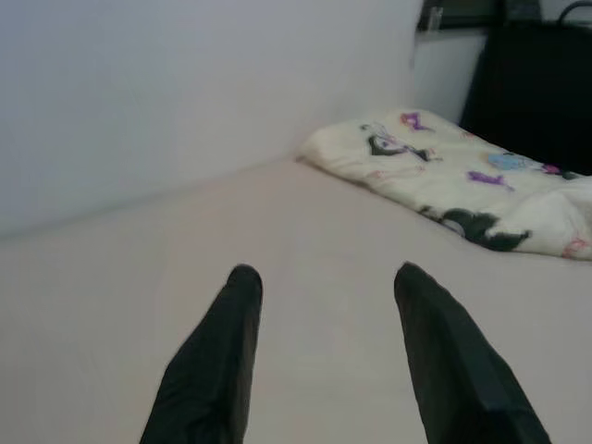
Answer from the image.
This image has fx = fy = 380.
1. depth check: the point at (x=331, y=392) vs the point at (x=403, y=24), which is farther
The point at (x=403, y=24)
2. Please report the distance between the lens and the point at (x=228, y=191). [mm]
884 mm
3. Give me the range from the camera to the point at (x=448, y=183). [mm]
903 mm
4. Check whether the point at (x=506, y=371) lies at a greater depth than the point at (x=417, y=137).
No
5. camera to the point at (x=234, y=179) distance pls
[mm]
939 mm
